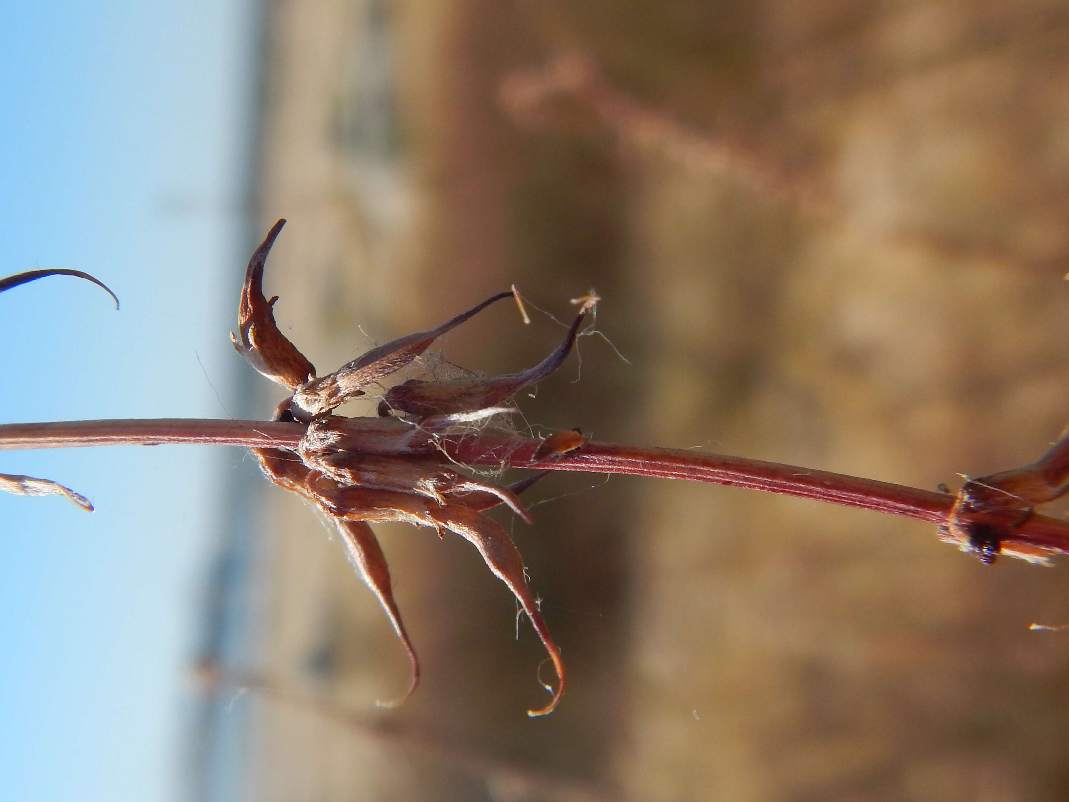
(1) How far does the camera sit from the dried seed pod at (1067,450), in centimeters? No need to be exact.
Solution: 4 cm
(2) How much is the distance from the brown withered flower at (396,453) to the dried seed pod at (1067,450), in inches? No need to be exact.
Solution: 1 in
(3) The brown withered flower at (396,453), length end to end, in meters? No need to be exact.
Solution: 0.02 m
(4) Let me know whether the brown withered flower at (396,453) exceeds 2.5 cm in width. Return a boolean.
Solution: false
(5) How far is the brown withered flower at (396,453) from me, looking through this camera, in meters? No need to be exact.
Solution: 0.04 m
